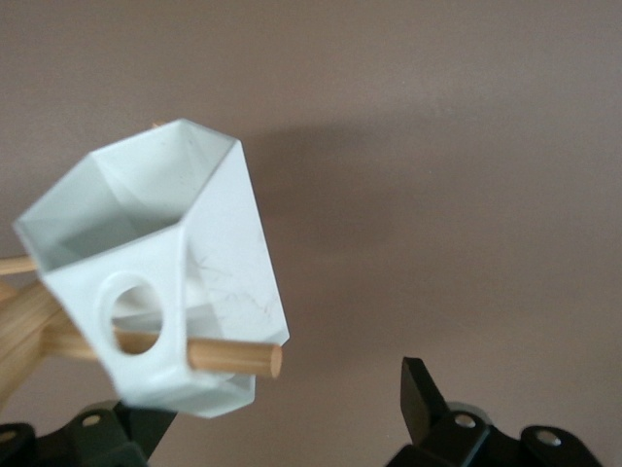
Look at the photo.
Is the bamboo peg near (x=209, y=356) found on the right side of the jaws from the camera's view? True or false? False.
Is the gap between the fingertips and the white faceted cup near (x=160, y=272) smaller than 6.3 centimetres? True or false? False.
